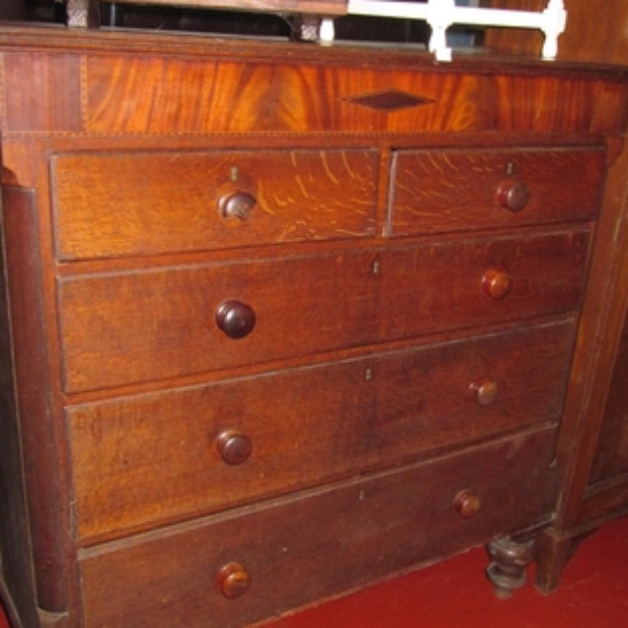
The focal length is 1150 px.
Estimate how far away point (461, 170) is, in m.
2.115
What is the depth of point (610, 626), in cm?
263.0
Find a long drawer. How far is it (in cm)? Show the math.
Location: (304, 304)
Opposite edges: (63, 337), (582, 268)
Apparent size = sqrt((582 - 63)^2 + (337 - 268)^2) = 524 px
Actual size ≈ 91.4 cm
Distance = focal length * actual size / apparent size = 1150 * 91.4 / 524 = 200.6 cm
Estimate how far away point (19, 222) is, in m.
1.753
